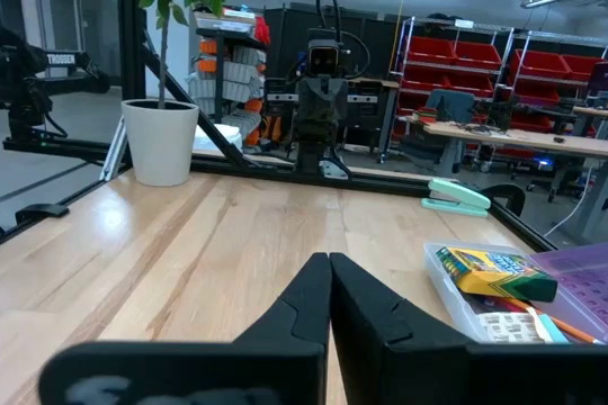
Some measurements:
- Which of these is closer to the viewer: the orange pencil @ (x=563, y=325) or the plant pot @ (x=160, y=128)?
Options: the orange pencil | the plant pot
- the orange pencil
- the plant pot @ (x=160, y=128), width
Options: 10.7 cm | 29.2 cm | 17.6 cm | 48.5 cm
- 10.7 cm
